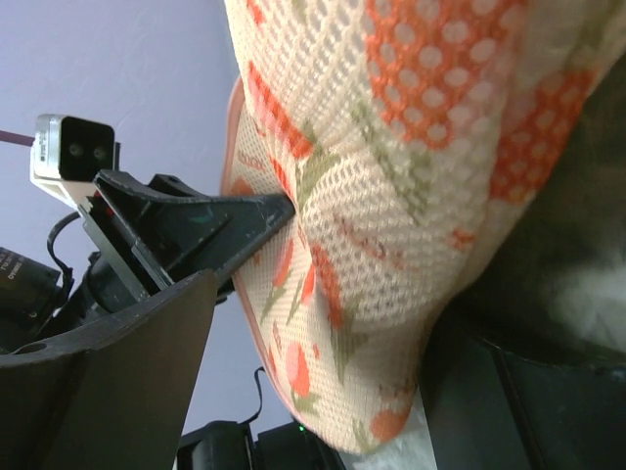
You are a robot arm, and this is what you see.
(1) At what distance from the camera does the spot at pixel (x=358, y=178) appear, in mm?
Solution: 85 mm
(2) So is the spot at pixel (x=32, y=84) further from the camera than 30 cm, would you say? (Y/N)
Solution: Y
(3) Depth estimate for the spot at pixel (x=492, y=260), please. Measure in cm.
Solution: 10.4 cm
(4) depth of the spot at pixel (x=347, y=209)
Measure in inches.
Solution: 3.6 in
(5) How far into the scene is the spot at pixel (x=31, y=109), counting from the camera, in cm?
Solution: 53.4 cm
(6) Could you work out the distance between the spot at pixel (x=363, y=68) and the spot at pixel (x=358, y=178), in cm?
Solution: 2.3 cm
